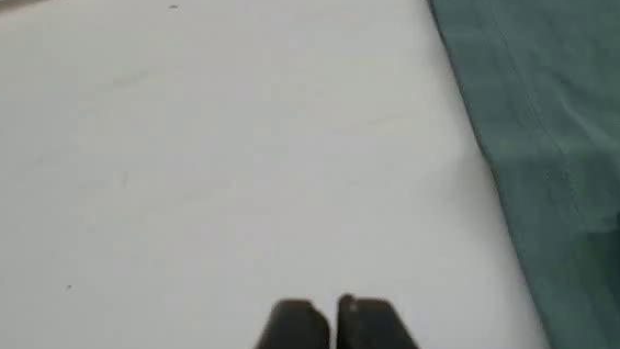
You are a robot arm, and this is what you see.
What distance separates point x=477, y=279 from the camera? Around 28.4 cm.
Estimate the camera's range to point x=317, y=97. Around 35.3 cm.
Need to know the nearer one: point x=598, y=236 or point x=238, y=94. Point x=598, y=236.
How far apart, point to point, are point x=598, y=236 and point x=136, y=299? Around 13.7 cm.
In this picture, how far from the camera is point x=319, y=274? Around 29.3 cm.
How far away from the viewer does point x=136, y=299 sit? Around 29.6 cm.
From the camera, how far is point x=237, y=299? Around 29.0 cm.
